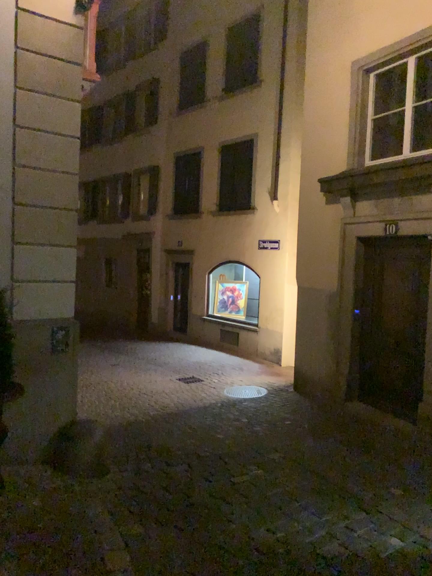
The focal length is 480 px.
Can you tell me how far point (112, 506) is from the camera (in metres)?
3.56

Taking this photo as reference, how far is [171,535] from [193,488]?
0.76m

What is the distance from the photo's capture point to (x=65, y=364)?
427cm

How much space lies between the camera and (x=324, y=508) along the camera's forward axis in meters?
3.62

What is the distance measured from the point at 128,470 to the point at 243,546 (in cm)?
154

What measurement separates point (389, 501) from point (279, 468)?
3.29 feet

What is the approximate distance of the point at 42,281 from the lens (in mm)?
4062

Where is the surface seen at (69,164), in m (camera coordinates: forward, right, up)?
(4.16, -1.26, 1.02)

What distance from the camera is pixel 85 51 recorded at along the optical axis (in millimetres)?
4164

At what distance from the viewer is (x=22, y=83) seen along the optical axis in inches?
153

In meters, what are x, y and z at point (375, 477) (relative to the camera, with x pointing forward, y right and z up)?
(4.17, 1.40, -1.70)

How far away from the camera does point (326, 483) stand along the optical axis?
13.3 feet

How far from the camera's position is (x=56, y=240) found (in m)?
4.16

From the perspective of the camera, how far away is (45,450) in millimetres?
4105

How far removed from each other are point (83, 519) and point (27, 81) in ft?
11.1

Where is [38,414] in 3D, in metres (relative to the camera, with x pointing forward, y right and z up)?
(4.01, -1.48, -1.11)
